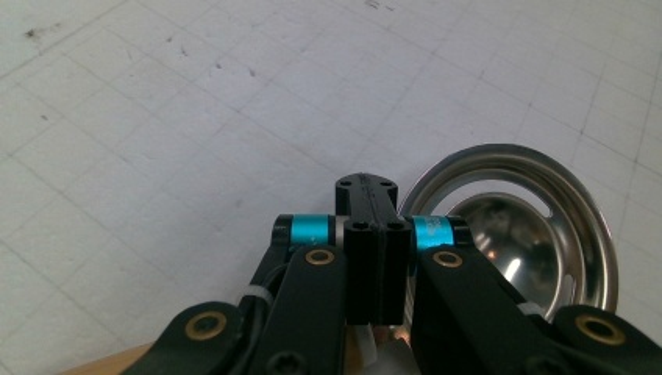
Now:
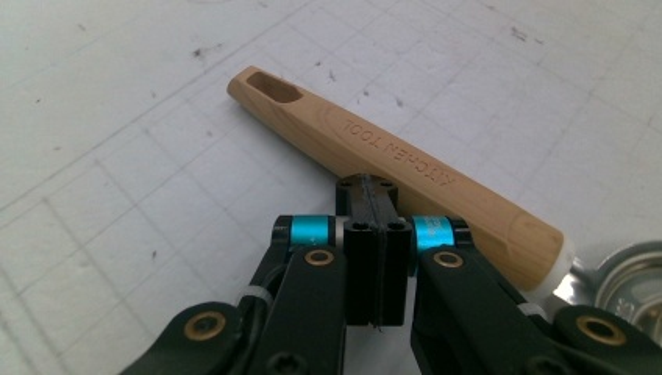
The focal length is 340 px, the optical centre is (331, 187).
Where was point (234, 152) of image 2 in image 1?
[73, 133]
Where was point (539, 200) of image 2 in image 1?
[382, 152]
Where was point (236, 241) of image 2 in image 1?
[73, 222]
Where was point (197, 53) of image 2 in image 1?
[30, 34]
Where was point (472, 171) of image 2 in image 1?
[320, 131]
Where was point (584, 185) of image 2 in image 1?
[423, 134]
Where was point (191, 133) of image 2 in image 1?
[22, 118]
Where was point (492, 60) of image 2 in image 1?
[345, 27]
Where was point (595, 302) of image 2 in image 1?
hidden
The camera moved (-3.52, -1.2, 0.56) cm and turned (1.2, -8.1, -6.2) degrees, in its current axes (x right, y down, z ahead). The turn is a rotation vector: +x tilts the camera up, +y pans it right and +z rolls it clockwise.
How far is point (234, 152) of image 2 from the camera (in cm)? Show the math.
Match in image 1: (73, 133)
Lens distortion: small
Without the rotation = (73, 133) rotated by (-1.2, 8.1, 6.2) degrees = (149, 122)
Parallax in x = 149 - 234 = -85 px
Pixels from centre = 149 - 331 = -182 px
Depth = (focal length * move right - pixels from centre * move ahead) / parallax = (340 * (-3.52) - (-182) * 0.56) / (-85) = (-1196.8 - (-101.92)) / (-85) = -1094.88 / (-85) = 12.9 cm
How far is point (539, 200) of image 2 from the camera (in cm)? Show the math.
Match in image 1: (382, 152)
Lens distortion: small
Without the rotation = (382, 152) rotated by (-1.2, 8.1, 6.2) degrees = (436, 167)
Parallax in x = 436 - 539 = -103 px
Pixels from centre = 436 - 331 = 105 px
Depth = (focal length * move right - pixels from centre * move ahead) / parallax = (340 * (-3.52) - 105 * 0.56) / (-103) = (-1196.8 - 58.8) / (-103) = -1255.6 / (-103) = 12.2 cm
